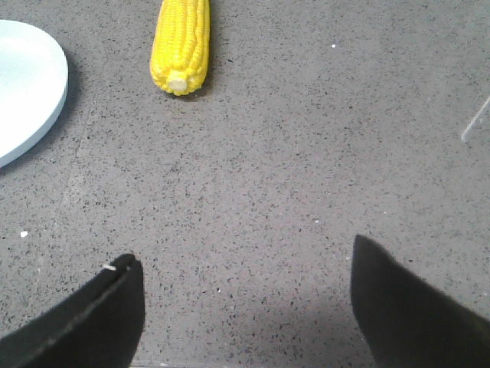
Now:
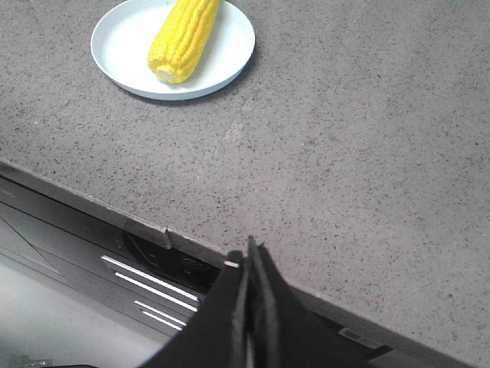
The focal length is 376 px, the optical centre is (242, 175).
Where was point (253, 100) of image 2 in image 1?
[89, 138]
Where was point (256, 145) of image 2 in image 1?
[105, 197]
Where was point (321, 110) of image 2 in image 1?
[174, 124]
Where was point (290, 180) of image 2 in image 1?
[159, 228]
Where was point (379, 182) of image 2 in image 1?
[261, 192]
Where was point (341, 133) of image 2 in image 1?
[205, 146]
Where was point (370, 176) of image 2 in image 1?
[250, 188]
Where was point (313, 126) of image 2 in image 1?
[171, 148]
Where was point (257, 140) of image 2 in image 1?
[106, 190]
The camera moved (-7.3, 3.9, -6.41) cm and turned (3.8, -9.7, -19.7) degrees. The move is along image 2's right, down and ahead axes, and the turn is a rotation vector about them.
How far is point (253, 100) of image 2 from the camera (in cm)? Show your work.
Match in image 1: (89, 138)
Lens distortion: small
Corrected for the turn = (89, 138) rotated by (-3.8, 9.7, 19.7) degrees = (175, 128)
Disparity in x = 175 - 253 = -78 px
Pixels from centre = 175 - 242 = -67 px
Depth = (focal length · move right - pixels from centre · move ahead) / disparity = (376 · (-7.3) - (-67) · (-6.41)) / (-78) = (-2744.8 - 429.47) / (-78) = -3174.27 / (-78) = 40.7 cm
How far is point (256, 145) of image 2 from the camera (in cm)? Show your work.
Match in image 1: (105, 197)
Lens distortion: small
Corrected for the turn = (105, 197) rotated by (-3.8, 9.7, 19.7) degrees = (169, 185)
Disparity in x = 169 - 256 = -87 px
Pixels from centre = 169 - 242 = -73 px
Depth = (focal length · move right - pixels from centre · move ahead) / disparity = (376 · (-7.3) - (-73) · (-6.41)) / (-87) = (-2744.8 - 467.93) / (-87) = -3212.73 / (-87) = 36.9 cm
